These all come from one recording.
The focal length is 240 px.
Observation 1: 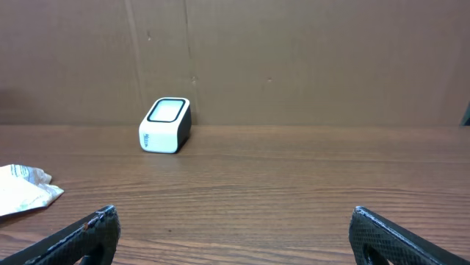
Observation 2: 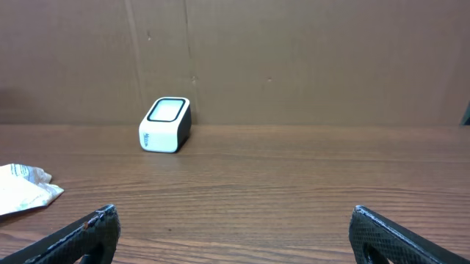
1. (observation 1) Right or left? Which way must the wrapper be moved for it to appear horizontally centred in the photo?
right
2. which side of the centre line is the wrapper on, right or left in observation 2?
left
